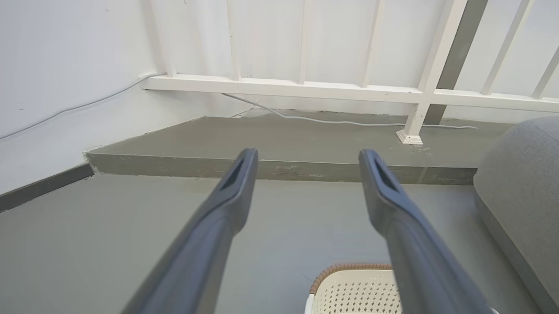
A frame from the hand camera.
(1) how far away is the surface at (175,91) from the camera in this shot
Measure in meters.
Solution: 0.853 meters.
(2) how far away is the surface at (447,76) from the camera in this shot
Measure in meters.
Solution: 0.902 meters.
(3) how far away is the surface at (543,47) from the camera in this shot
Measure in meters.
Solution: 0.737 meters.
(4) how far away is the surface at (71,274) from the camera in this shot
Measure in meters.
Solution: 0.575 meters.
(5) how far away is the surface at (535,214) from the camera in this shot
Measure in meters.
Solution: 0.449 meters.
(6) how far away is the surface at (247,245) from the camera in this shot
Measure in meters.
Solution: 0.634 meters.
